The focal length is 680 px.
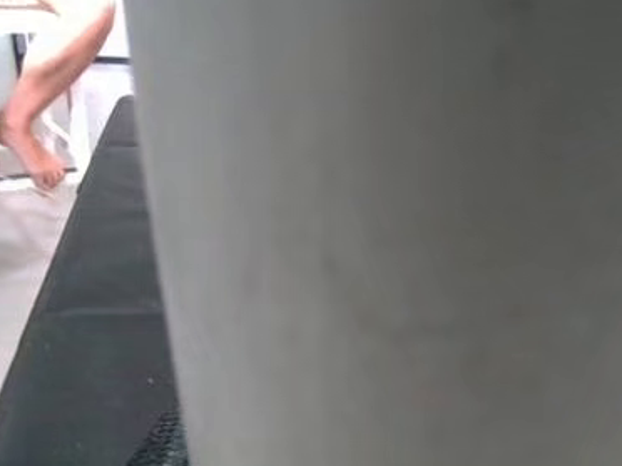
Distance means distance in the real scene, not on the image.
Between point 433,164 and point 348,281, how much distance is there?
0.034ft

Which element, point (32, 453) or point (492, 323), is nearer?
point (492, 323)

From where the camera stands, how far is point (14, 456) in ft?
0.933

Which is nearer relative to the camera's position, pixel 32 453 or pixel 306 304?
pixel 306 304

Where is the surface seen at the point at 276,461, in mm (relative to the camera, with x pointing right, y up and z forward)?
(-3, -19, 55)

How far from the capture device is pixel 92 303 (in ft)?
1.253

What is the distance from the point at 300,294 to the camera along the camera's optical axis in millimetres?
50

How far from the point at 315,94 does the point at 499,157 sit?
1.3cm

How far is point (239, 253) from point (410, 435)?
0.019 metres

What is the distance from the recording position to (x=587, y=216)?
0.140 ft

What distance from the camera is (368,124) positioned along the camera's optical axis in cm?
4.4

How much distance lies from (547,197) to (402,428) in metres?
0.021

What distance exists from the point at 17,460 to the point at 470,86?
295 millimetres

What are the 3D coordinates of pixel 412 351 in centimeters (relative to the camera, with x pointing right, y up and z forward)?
(0.7, -0.9, 4.8)

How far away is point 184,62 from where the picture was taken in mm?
49

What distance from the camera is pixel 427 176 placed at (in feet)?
0.143

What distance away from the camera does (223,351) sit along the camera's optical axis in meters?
0.056

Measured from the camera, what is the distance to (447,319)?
4.6cm

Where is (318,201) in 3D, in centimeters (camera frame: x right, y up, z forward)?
(0.0, 0.2, 4.7)
